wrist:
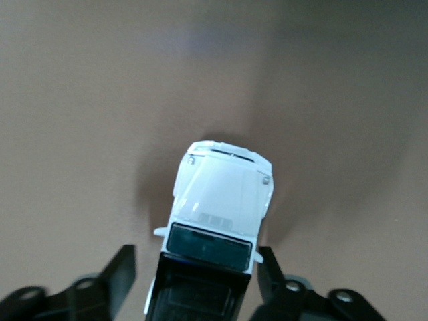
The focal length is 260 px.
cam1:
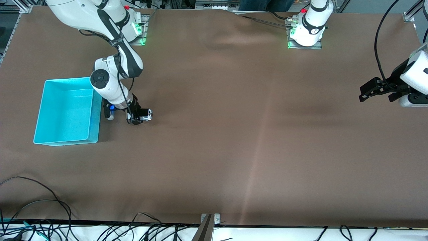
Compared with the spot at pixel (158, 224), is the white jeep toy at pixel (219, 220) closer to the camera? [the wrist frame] yes
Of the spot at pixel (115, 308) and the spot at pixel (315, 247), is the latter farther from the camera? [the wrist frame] yes
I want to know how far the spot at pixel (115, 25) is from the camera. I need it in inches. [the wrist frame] 5.8 inches
